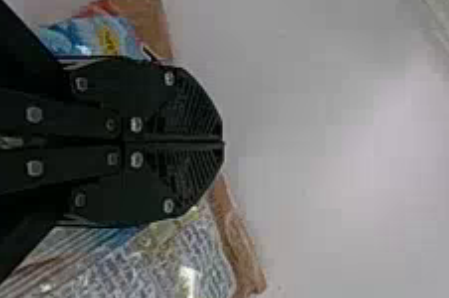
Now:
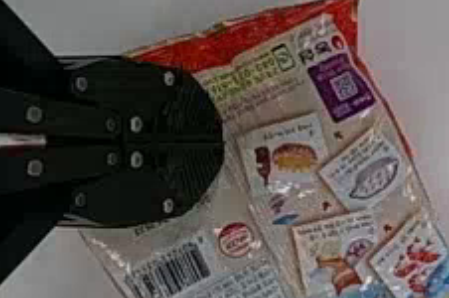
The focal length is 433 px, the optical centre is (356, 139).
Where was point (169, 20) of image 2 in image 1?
out of view
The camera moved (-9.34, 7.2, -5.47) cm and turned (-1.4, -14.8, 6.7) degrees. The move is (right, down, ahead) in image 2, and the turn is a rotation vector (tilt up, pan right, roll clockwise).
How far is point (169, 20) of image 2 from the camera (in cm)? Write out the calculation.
In image 1: out of view, so can't triangulate
Depth by eye ≈ 22.6 cm
